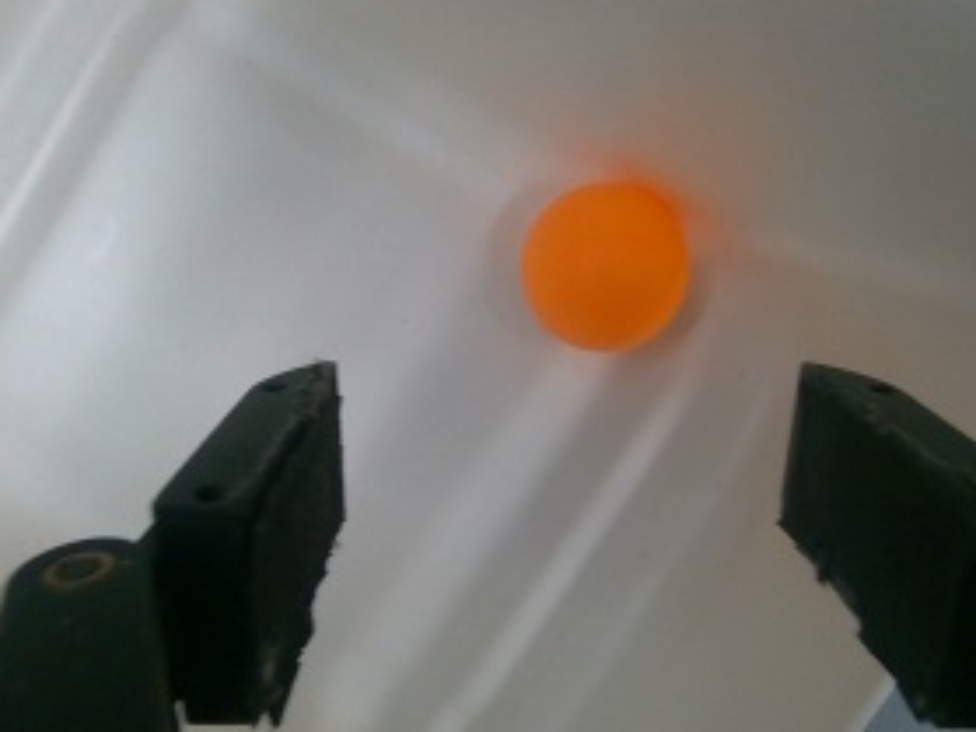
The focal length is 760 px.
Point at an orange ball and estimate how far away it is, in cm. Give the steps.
Position in the image: (606, 257)
Opposite edges: (522, 266), (687, 266)
Span in pixels = 687 − 522 = 165 px
Real span ≈ 3.9 cm
Distance = focal length × real span / span in pixels = 760 × 3.9 / 165 = 18.0 cm
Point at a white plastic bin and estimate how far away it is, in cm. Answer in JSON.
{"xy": [159, 173], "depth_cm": 21.3}
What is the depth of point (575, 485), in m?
0.211
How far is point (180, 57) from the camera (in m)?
0.210
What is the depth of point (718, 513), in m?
0.209
